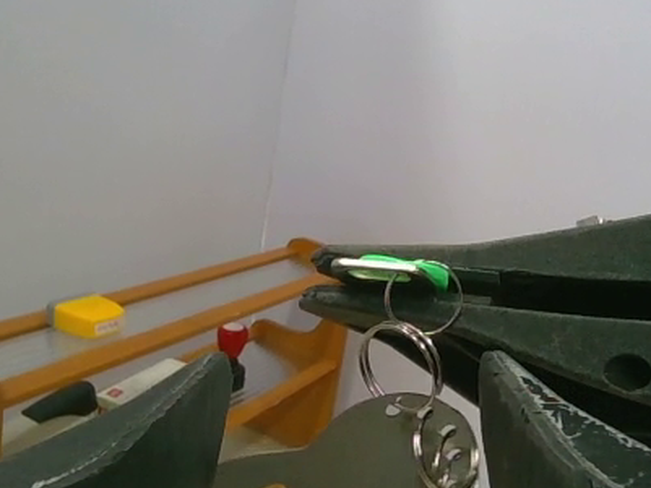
Prompt: The spot at 444,433 is how far from the camera in cm? A rough figure will do. Don't use digits.
Response: fifteen centimetres

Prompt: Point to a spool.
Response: not visible

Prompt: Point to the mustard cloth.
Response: not in this picture

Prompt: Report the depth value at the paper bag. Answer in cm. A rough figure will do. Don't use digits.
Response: not found

Prompt: Estimate depth: the green tag. Answer in cm. A rough figure will do. Don't use digits.
Response: fifteen centimetres

